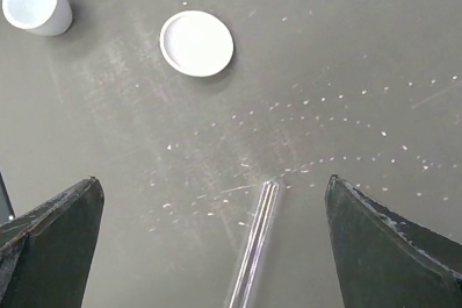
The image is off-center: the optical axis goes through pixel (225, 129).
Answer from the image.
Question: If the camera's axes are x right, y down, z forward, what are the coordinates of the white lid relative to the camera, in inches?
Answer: [-0.8, -2.5, 13.0]

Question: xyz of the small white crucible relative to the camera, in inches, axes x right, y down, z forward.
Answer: [-5.6, -3.8, 13.6]

